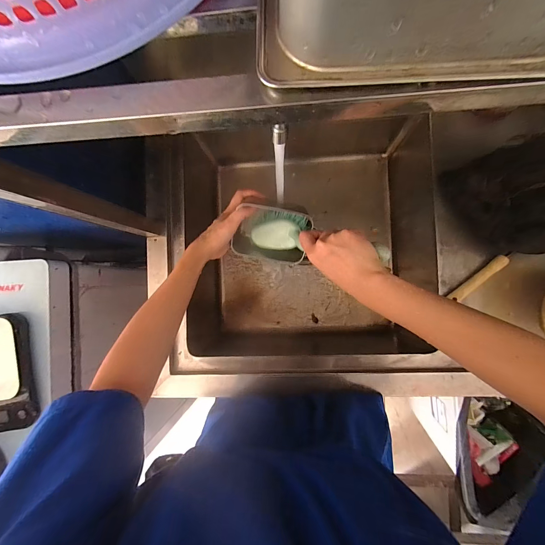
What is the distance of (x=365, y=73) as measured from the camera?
14.7cm

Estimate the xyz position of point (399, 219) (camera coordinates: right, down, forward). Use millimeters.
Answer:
(325, -136, 727)

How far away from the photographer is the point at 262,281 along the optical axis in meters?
0.811

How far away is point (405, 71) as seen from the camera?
5.71 inches

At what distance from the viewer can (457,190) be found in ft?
1.608

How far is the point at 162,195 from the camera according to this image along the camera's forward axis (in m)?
0.589

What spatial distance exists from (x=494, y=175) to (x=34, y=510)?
655 mm

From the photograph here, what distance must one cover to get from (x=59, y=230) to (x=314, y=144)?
1122 millimetres

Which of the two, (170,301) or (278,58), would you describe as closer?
(278,58)

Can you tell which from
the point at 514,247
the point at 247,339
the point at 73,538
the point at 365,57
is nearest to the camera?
the point at 365,57

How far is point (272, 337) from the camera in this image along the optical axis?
31.57 inches

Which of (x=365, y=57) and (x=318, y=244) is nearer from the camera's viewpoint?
(x=365, y=57)

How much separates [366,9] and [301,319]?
0.723 m

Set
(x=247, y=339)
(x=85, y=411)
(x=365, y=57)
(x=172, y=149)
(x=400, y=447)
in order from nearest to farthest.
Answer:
(x=365, y=57), (x=85, y=411), (x=172, y=149), (x=247, y=339), (x=400, y=447)

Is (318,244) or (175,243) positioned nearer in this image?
(318,244)

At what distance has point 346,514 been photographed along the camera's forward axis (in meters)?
0.224

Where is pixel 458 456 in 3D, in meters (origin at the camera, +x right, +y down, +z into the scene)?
(0.475, 0.469, 0.727)

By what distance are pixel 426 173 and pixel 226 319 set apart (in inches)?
23.52

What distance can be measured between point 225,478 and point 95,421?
140mm

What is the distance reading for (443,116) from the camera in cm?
54.4

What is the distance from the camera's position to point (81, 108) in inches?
6.55

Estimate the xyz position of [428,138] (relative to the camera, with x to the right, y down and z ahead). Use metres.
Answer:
(0.307, -0.264, 0.556)

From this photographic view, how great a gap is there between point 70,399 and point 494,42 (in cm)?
43.5
